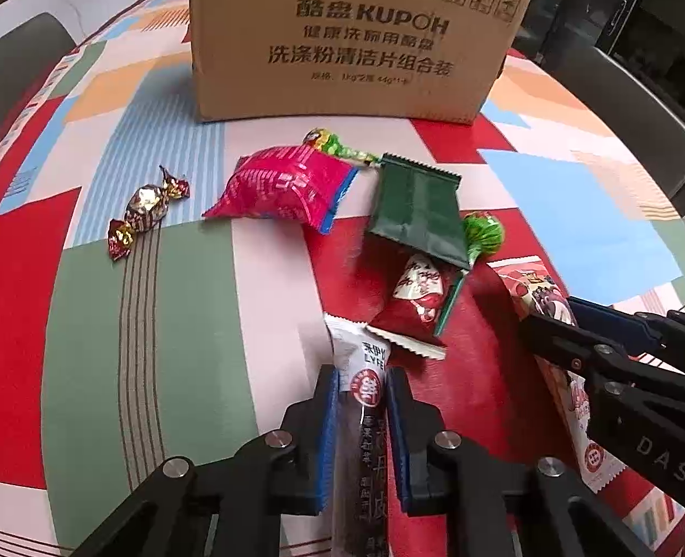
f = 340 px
> Tell me: pixel (615,312) or pixel (321,150), which is nearer the camera?
pixel (615,312)
> What's the z-distance of pixel (302,382) from the camera, in cm? Number only.
13.1
> Camera distance of pixel (312,336), in cm? Number only.
14.3
> I want the one farther from the camera, pixel (97,452) or pixel (413,162).
pixel (413,162)
